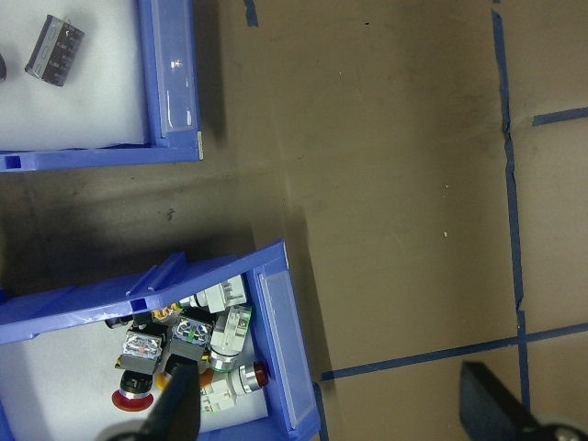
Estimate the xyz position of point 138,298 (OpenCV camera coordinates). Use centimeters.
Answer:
(-11.3, 5.5, 30.0)

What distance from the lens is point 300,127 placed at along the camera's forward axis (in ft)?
1.40

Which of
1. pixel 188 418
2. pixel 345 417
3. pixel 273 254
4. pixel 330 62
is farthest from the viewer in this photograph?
pixel 345 417

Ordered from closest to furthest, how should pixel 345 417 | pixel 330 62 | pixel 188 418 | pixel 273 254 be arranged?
pixel 188 418
pixel 273 254
pixel 330 62
pixel 345 417

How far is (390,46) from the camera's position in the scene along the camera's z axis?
420 millimetres

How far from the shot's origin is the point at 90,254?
437 mm

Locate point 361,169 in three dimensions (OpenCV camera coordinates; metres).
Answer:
(0.066, -0.052, 0.438)

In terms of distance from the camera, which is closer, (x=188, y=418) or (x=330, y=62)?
(x=188, y=418)

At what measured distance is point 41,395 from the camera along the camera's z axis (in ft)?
1.42

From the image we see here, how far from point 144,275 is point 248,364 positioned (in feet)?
0.44

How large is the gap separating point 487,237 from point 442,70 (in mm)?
182

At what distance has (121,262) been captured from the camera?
440 mm

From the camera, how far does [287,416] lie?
1.273 ft

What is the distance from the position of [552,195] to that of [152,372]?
0.44 metres

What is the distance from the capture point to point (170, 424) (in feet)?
0.37

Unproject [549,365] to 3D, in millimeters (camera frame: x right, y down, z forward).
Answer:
(291, 168, 488)

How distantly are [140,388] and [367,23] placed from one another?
0.40 metres

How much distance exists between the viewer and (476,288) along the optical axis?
46.7 centimetres

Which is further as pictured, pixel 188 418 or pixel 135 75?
pixel 135 75

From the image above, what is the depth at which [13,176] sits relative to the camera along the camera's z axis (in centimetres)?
42.0

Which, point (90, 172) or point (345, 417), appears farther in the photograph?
point (345, 417)

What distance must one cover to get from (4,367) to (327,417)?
0.34 m

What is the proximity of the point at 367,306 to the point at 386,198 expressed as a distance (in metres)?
0.12
